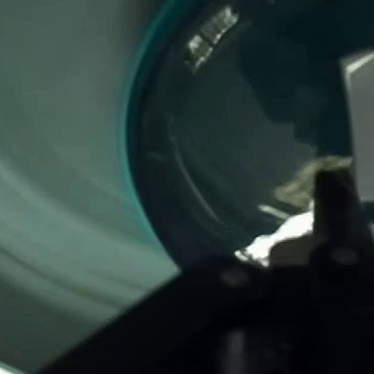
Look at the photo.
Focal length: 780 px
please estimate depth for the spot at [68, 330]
About 25.1 centimetres.
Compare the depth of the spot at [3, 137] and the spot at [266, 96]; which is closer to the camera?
The spot at [266, 96].
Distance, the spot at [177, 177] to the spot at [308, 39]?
About 4.5 centimetres.
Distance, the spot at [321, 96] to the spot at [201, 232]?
About 4.5 centimetres.
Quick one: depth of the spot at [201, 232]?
About 18.4 centimetres.
